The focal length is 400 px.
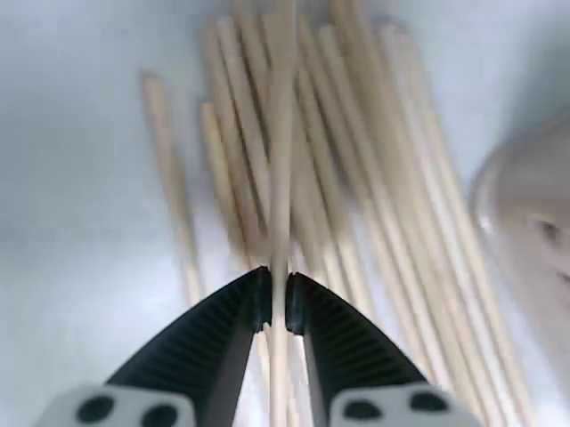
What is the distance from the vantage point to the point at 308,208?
0.135 meters

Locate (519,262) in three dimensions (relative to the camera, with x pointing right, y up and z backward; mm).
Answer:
(76, -17, -136)

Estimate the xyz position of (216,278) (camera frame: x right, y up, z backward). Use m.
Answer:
(-0.027, -0.023, -0.140)

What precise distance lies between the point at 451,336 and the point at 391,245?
0.149ft

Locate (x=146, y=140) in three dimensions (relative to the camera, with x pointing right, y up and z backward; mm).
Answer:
(-46, 23, -125)

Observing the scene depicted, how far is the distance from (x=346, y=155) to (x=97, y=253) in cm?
8.9

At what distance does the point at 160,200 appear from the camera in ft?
0.429

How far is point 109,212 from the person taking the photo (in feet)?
0.428

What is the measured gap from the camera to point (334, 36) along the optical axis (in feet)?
0.395

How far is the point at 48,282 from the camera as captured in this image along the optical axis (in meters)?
0.135

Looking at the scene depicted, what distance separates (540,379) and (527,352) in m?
0.015

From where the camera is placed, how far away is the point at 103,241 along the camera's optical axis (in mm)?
133

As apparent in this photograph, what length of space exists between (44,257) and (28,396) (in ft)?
0.183

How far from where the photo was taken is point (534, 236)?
4.56 inches

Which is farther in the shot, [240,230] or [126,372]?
[240,230]

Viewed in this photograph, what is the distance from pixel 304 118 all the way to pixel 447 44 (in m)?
0.049

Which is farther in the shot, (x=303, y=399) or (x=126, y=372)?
(x=303, y=399)

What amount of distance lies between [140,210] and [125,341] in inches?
1.92

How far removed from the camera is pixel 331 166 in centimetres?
13.2

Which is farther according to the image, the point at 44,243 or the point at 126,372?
the point at 44,243

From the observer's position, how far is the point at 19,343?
0.140m
